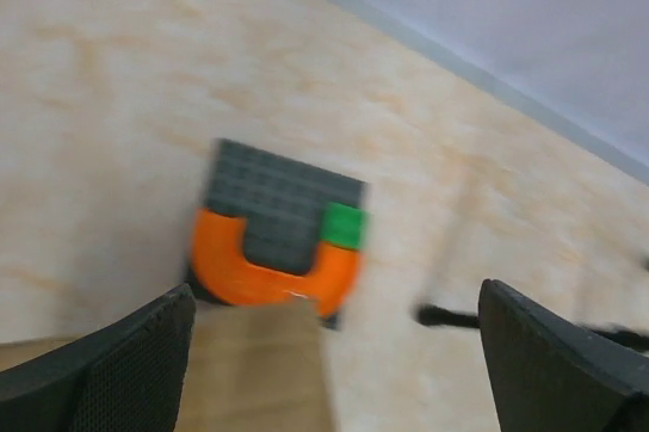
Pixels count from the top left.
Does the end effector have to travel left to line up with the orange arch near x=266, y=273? Yes
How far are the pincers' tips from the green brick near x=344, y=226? 10.2 inches
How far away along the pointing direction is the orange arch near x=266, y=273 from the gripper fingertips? 5.4 inches
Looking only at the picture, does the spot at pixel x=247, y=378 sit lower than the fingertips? Yes
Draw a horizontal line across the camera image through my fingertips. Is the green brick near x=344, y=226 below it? No
